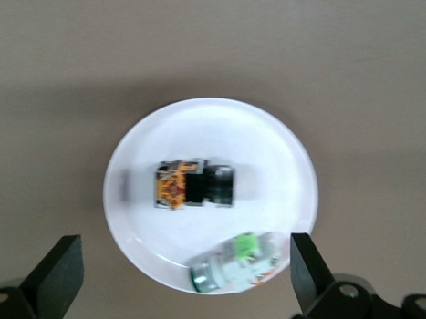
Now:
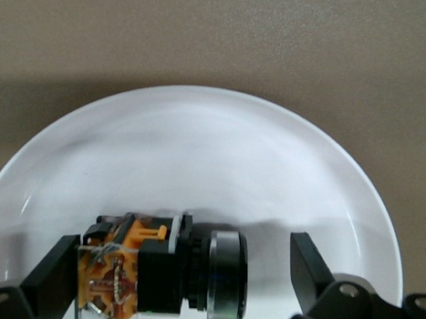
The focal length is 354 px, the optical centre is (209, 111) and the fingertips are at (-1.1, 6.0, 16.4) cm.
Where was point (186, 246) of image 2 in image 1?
[206, 172]
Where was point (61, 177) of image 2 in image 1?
[145, 142]
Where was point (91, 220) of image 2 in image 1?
[159, 162]
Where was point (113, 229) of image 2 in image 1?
[171, 165]
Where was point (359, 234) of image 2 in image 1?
[296, 168]
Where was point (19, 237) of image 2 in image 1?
[127, 170]
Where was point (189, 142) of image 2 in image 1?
[206, 124]
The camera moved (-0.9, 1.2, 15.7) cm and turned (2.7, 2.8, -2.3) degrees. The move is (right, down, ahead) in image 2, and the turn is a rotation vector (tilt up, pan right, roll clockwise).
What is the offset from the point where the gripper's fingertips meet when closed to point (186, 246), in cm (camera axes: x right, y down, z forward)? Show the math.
Same point in image 1: (206, 172)
Lens distortion: small
Corrected for the turn = (206, 172) rotated by (-2.7, -2.8, 2.3) degrees = (186, 189)
Shift in y = 189 - 246 = -57 px
Pixels from centre = 189 - 111 = 78 px
Depth = (focal length * move down - pixels from centre * move ahead) / shift = (354 * 1.2 - 78 * 15.7) / (-57) = (424.8 - 1224.6) / (-57) = -799.8 / (-57) = 14.0 cm
Right of the camera = (x - centre x) * depth / focal length = (186 - 209) * 14.0 / 354 = -0.9 cm
Down from the camera = (y - centre y) * depth / focal length = (246 - 111) * 14.0 / 354 = 5.3 cm
From the fingertips = (right, down, depth) - fingertips = (-0.9, 5.3, 14.0) - (-1.1, 6.0, 16.4) = (0.2, -0.7, -2.4) cm
Between the fingers? yes
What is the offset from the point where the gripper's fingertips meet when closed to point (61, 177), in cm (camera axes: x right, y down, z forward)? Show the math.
Same point in image 1: (145, 142)
Lens distortion: small
Corrected for the turn = (145, 142) rotated by (-2.7, -2.8, 2.3) degrees = (125, 156)
Shift in x = 125 - 61 = 64 px
Pixels from centre = 125 - 209 = -84 px
Depth = (focal length * move right - pixels from centre * move ahead) / shift = (354 * (-0.9) - (-84) * 15.7) / 64 = (-318.6 - (-1318.8)) / 64 = 1000.2 / 64 = 15.6 cm
Right of the camera = (x - centre x) * depth / focal length = (61 - 209) * 15.6 / 354 = -6.5 cm
Down from the camera = (y - centre y) * depth / focal length = (177 - 111) * 15.6 / 354 = 2.9 cm
From the fingertips = (right, down, depth) - fingertips = (-6.5, 2.9, 15.6) - (-1.1, 6.0, 16.4) = (-5.4, -3.1, -0.8) cm
Between the fingers? no
